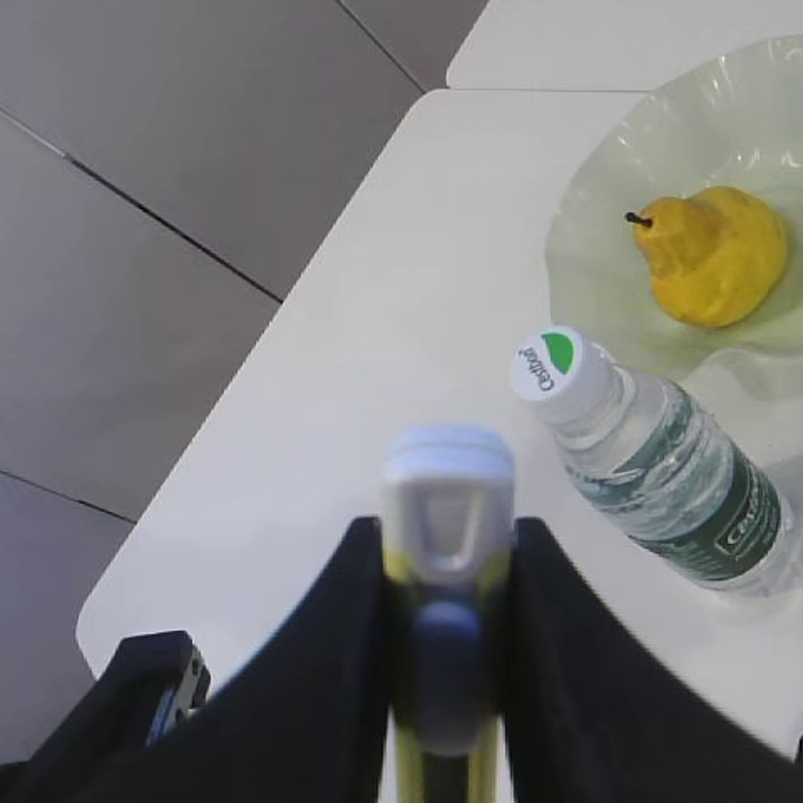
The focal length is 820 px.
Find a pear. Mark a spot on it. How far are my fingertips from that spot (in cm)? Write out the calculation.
Where the fingertips would meet: pixel (442, 541), depth: about 12.1 cm
Pear: pixel (715, 253), depth: about 41.8 cm
Forward = object depth - fingertip depth = 41.8 - 12.1 = 29.7 cm
Right of the fingertips: about 13.6 cm
Down from the fingertips: about -8.4 cm
Distance = sqrt(forward^2 + right^2 + down^2) = sqrt(29.7^2 + 13.6^2 + (-8.4)^2) = 33.7 cm
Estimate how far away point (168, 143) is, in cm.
111.8
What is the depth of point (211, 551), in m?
0.687
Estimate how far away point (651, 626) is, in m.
0.407
